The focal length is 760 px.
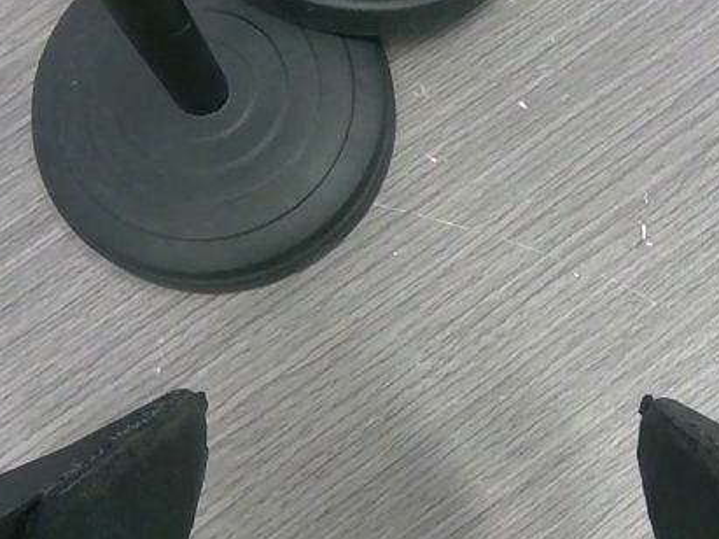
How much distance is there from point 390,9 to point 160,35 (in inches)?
2.78

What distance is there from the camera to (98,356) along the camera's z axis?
0.786ft

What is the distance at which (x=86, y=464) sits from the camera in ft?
0.346

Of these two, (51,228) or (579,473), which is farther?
(51,228)

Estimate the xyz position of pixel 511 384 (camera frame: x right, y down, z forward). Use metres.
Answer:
(0.047, 0.035, 0.228)

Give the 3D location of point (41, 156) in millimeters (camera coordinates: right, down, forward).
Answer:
(-94, -33, 238)

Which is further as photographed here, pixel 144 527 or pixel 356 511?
pixel 356 511

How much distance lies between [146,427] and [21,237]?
0.488ft

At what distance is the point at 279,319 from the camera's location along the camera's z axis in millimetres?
237

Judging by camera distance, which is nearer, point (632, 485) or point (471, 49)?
point (632, 485)

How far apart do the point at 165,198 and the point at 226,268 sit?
0.027 metres

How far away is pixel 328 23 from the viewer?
232 mm

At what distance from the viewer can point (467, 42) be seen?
251 mm

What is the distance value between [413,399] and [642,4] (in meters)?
0.151

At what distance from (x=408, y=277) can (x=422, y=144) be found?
0.044 meters

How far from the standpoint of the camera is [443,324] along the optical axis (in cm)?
23.3

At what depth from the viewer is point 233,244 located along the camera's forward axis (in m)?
0.226

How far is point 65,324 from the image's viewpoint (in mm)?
242

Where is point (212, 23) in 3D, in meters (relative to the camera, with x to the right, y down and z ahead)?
(-0.043, -0.073, 0.237)

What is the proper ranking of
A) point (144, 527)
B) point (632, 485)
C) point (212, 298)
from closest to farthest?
1. point (144, 527)
2. point (632, 485)
3. point (212, 298)

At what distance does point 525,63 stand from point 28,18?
0.163 metres

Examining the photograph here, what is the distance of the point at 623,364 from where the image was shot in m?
0.226

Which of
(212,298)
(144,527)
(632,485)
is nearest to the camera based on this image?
(144,527)
